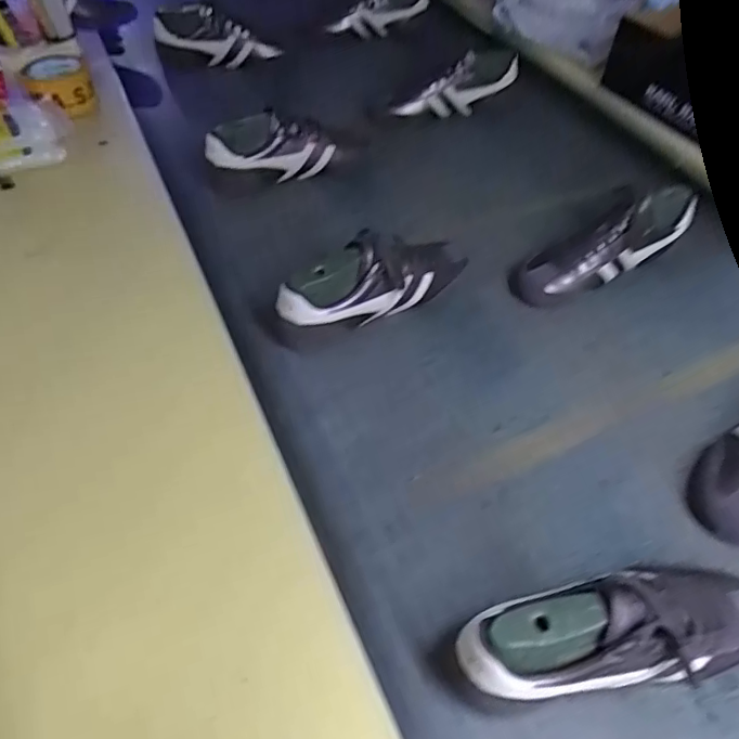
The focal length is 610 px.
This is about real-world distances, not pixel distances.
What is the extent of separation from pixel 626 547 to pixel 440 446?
0.657 ft

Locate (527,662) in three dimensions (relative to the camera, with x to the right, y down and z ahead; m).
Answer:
(0.113, 0.211, 0.436)

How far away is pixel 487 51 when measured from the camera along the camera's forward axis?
3.336ft

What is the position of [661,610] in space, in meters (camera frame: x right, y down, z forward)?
(0.208, 0.172, 0.431)

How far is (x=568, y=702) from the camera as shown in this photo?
1.582 feet

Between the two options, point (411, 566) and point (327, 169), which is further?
point (327, 169)

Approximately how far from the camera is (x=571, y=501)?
60.0 centimetres

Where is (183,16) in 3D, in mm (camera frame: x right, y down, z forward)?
(-332, -630, 1082)

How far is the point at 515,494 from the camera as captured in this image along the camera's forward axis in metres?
0.608

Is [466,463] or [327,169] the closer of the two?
[466,463]

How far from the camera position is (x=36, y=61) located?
930 mm

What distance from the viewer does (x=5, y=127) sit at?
806mm

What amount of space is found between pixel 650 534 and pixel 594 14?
3.503ft

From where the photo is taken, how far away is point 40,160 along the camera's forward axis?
2.736 feet

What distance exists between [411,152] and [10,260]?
62.2 cm

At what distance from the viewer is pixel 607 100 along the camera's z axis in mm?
1036

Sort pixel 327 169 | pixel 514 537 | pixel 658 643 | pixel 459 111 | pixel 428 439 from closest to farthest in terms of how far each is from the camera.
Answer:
pixel 658 643 < pixel 514 537 < pixel 428 439 < pixel 327 169 < pixel 459 111

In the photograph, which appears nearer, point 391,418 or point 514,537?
point 514,537

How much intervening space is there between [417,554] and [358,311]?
0.946 feet

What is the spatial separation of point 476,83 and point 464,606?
869mm

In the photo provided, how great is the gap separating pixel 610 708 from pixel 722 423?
0.340 m

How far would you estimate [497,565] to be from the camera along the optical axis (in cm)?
55.6

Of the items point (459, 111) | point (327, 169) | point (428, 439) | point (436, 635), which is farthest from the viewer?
point (459, 111)
